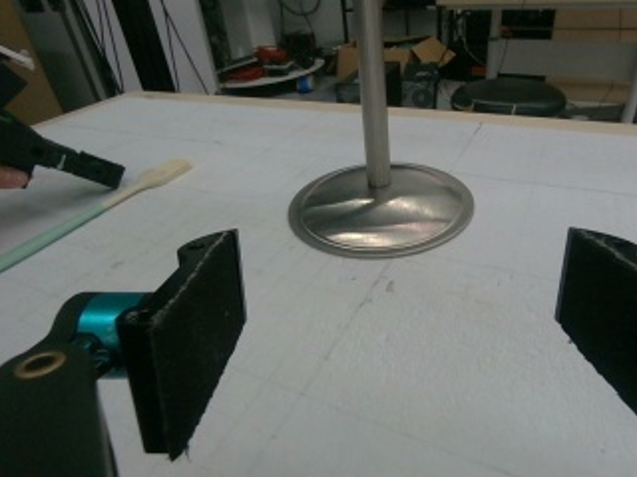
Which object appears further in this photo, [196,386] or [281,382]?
[281,382]

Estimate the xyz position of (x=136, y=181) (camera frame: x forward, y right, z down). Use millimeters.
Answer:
(445, -179, -56)

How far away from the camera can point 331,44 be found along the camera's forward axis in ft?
11.32

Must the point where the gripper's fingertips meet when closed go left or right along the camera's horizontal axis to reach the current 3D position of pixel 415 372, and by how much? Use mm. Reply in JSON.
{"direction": "right", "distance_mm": 29}

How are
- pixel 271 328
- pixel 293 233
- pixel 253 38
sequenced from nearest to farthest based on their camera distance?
pixel 271 328 < pixel 293 233 < pixel 253 38

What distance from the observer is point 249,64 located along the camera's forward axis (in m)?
3.05

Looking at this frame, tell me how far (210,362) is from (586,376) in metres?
0.19

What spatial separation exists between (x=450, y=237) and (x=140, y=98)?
24.64 inches

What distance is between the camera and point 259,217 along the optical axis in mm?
359

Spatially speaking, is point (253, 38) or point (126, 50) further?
point (253, 38)

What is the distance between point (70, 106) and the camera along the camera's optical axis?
2289mm

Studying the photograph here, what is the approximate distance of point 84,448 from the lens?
46 mm

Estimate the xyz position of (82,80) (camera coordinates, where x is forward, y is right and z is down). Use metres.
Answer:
(2.161, -1.121, -0.757)

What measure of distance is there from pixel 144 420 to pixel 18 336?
0.26 m

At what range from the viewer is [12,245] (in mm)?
373

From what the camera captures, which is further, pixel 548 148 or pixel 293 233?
pixel 548 148

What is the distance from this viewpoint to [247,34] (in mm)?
3116

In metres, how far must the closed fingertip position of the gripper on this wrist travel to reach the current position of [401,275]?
0.17

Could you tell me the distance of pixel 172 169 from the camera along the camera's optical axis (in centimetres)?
46.0

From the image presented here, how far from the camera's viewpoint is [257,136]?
1.709 ft

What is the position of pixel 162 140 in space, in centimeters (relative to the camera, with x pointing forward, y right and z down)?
(54.6, -18.9, -12.1)

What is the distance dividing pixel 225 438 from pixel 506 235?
0.22m

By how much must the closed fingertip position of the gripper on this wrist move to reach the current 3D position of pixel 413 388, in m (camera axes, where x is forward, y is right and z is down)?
(0.093, 0.027, 0.066)

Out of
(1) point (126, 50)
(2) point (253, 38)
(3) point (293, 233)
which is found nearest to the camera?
(3) point (293, 233)

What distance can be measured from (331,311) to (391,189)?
0.13m

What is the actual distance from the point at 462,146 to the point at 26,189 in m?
0.45

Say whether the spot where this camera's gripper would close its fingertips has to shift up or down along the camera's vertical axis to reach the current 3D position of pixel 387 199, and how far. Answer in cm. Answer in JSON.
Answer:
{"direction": "up", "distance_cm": 3.7}
